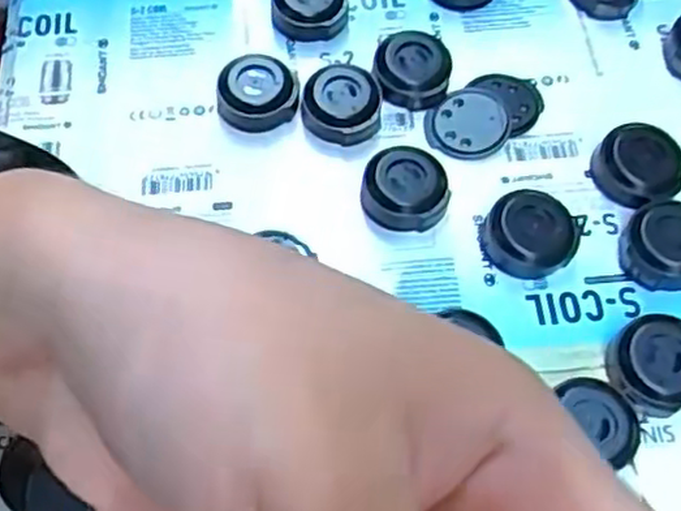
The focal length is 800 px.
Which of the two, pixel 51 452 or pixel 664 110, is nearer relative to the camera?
pixel 51 452

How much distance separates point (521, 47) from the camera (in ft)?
1.07

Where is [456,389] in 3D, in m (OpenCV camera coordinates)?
(0.016, 0.019, 0.115)

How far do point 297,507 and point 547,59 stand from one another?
0.26 metres

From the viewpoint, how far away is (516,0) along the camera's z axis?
1.108ft

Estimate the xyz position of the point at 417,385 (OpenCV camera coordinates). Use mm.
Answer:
(11, 18, 114)

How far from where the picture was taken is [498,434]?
114 mm

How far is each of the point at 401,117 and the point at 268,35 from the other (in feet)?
0.22

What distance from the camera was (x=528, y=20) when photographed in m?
0.33

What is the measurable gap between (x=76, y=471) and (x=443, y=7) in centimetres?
26.3

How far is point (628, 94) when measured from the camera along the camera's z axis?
317 mm

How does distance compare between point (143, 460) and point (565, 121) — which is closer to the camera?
point (143, 460)

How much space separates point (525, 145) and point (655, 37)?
0.08 meters

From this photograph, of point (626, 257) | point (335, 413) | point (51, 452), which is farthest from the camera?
point (626, 257)

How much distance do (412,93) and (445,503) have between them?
0.21 meters

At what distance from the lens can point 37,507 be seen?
0.782 ft

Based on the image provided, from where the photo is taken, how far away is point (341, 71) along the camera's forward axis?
0.993ft

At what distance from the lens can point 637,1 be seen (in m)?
0.33

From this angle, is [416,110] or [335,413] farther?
[416,110]

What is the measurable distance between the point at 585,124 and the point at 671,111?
0.03 m

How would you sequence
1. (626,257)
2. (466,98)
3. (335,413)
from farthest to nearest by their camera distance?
1. (466,98)
2. (626,257)
3. (335,413)

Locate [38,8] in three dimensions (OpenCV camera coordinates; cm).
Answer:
(-12.7, -10.4, 32.9)

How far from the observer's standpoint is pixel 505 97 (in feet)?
1.02
